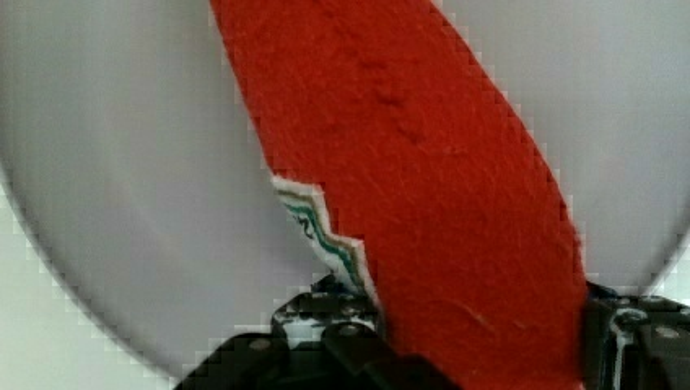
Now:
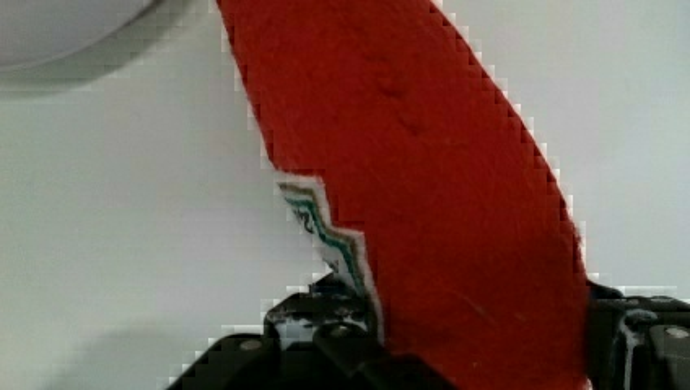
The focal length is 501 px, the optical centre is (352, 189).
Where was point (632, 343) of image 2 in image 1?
on the gripper
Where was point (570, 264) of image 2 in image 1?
moved
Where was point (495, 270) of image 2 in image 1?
moved
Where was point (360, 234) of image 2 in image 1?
moved
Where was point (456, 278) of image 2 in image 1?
moved
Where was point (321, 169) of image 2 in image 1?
moved
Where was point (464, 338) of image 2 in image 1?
moved
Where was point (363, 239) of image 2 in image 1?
moved
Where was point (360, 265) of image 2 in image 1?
moved
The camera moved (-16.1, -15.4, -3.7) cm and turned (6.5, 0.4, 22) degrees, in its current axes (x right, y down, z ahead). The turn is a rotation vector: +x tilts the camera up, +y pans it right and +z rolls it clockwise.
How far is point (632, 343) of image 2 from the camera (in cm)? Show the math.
Match in image 1: it moves with the camera, so can't triangulate
Depth by eye ≈ 12.0 cm
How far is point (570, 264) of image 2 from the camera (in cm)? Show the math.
Match in image 1: it moved, so can't triangulate
Depth by eye ≈ 13.2 cm
